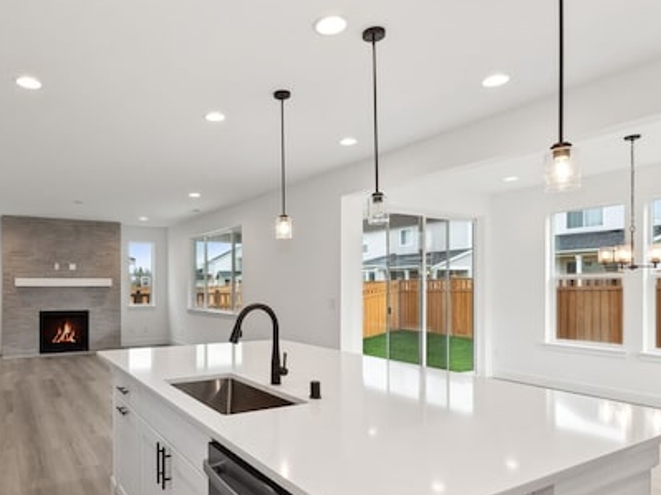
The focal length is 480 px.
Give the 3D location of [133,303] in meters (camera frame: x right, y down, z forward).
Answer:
(-4.41, 1.25, 10.05)

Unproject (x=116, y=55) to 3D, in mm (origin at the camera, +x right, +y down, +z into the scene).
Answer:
(-1268, -1127, 2768)

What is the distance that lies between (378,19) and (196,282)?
309 inches

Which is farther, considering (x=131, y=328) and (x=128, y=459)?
(x=131, y=328)

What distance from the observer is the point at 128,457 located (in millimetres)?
2365

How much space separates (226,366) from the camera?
99.1 inches

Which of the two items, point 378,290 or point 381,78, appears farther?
point 378,290

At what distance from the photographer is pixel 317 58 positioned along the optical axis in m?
3.01

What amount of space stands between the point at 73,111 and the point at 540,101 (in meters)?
3.51

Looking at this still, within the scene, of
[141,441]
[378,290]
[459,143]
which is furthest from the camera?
[378,290]

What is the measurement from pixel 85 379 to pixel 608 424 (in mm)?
6386

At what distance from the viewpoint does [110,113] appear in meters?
3.66

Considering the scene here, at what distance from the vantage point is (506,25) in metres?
2.80

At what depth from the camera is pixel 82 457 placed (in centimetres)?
331

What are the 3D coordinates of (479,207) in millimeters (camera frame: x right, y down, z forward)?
(2051, -529, 7341)

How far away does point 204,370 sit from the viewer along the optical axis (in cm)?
238

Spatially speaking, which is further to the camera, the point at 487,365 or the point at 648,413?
the point at 487,365

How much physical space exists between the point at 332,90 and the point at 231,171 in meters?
2.56

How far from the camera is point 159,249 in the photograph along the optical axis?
34.6ft

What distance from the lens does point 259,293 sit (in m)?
7.18

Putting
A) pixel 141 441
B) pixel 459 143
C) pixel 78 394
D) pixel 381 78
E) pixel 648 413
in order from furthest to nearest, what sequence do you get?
pixel 78 394 → pixel 459 143 → pixel 381 78 → pixel 141 441 → pixel 648 413

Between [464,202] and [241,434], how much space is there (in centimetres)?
625

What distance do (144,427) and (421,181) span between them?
3.73 meters
